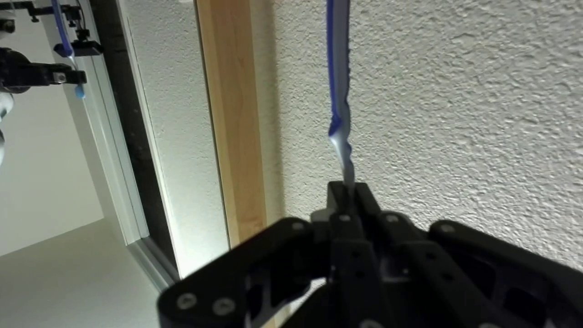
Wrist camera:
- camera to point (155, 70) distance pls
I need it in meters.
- Approximately 0.794 meters.
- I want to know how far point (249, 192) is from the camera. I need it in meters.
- 0.486 meters or so.
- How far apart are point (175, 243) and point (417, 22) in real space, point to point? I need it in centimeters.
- Roughly 103.5 centimeters.
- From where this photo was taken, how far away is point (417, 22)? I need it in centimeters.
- It's about 29.5 centimeters away.
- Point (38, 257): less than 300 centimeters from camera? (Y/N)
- Y
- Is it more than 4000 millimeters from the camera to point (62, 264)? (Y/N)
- N
